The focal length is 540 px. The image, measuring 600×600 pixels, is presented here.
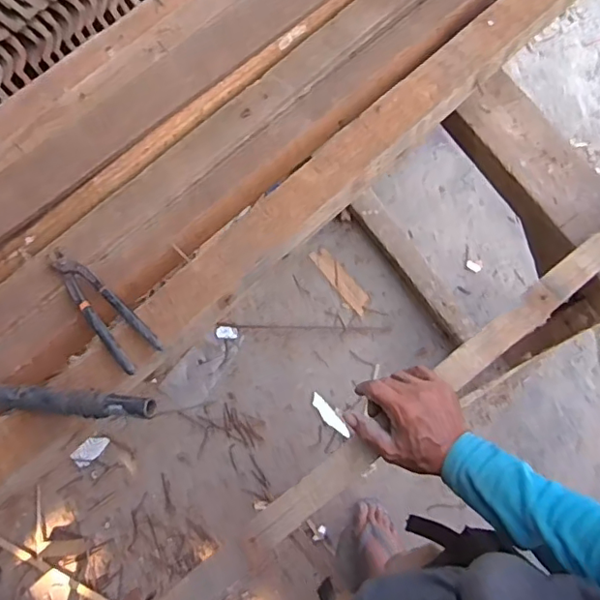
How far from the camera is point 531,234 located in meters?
0.837

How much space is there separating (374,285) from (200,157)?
859mm

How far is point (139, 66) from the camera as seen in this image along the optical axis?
2.343ft

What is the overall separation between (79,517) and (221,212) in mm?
1058

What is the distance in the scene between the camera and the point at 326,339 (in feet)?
4.900

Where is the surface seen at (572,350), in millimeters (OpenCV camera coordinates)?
(732, 137, 1457)

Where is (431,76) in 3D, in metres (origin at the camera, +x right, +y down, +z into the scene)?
(0.170, -0.290, 0.704)

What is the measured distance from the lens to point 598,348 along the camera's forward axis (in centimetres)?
146.2

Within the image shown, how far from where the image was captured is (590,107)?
5.578 ft

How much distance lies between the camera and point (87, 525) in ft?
4.495

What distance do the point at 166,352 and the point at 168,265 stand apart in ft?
0.385

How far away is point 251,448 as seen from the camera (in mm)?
1416

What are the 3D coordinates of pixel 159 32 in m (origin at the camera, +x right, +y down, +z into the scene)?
(-0.196, -0.372, 0.753)

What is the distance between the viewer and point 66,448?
0.641m

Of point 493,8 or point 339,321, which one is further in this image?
point 339,321

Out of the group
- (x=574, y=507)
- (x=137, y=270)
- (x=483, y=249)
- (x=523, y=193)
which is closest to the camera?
(x=574, y=507)

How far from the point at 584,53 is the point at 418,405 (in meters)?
1.727

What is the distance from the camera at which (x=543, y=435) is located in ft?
4.569

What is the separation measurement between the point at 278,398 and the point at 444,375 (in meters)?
0.839

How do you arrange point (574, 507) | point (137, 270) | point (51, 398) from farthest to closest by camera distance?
point (137, 270) → point (51, 398) → point (574, 507)

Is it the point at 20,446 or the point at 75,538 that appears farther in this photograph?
the point at 75,538

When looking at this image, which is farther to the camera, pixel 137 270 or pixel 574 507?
pixel 137 270
